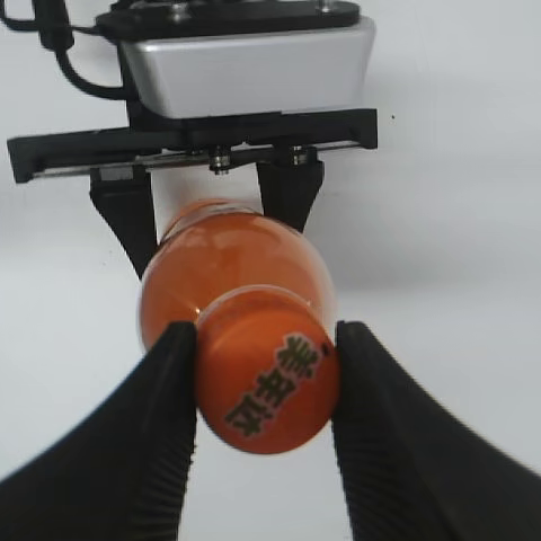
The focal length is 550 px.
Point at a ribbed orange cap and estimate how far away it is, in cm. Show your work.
Position in the image: (266, 363)
Edge pixels: (267, 287), (267, 453)
Apparent size = 453 - 287 = 166 px
Physical size ≈ 3.2 cm
Depth = focal length · physical size / apparent size = 550 · 3.2 / 166 = 10.6 cm
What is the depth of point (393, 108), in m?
0.35
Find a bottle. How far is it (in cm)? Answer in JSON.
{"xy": [231, 271], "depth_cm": 13.9}
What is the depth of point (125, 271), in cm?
33.2
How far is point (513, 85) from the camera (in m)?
0.36
